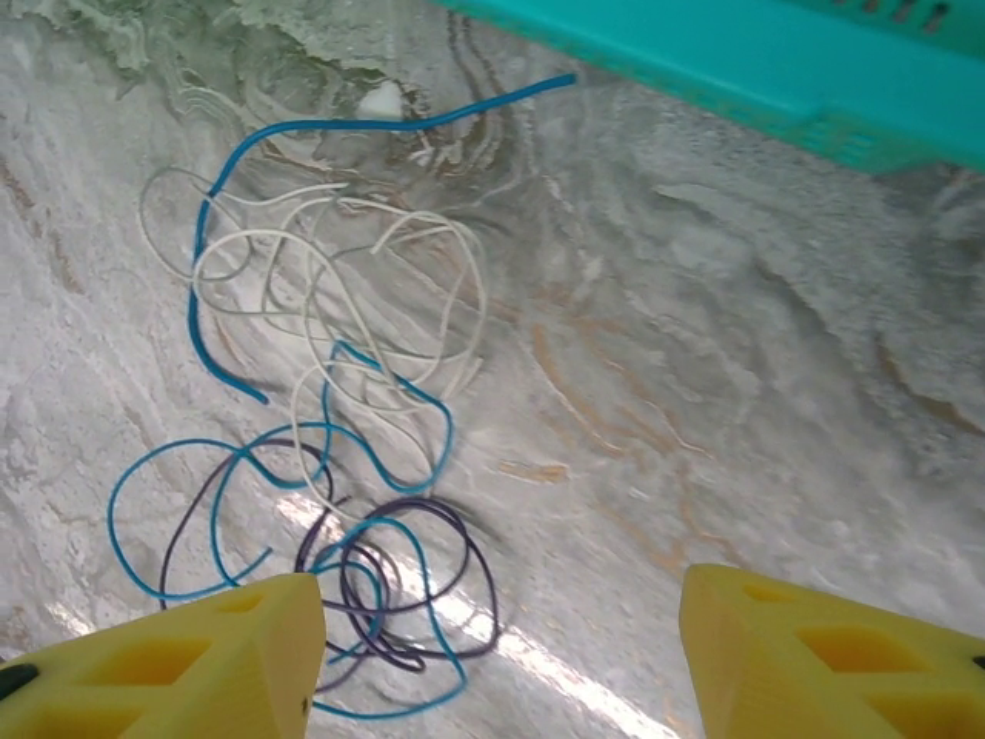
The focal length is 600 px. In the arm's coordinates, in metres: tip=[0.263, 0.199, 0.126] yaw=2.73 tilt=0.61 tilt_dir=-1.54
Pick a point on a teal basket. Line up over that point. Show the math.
Teal basket: at (870, 83)
Going straight down, the gripper lands at: (596, 510)
Error right in the picture ≈ 0.058 m
Error up in the picture ≈ 0.075 m
Picture right, in the arm's axes = (cos(yaw), sin(yaw)) = (cos(2.73), sin(2.73)) = (-0.916, 0.400)
Picture up, in the arm's axes = (-sin(yaw), cos(yaw)) = (-0.400, -0.916)
Move = error right * picture right + error up * picture up = 0.058 * (-0.916, 0.400) + 0.075 * (-0.400, -0.916) = (-0.083, -0.045) m
Target = tip + move = (0.263, 0.199) + (-0.083, -0.045) = (0.180, 0.154) m
Distance to move = sqrt((-0.083)^2 + (-0.045)^2) = 0.094 m
Lined up before the move (within 0.02 m)? 0.094 >= 0.02, so no
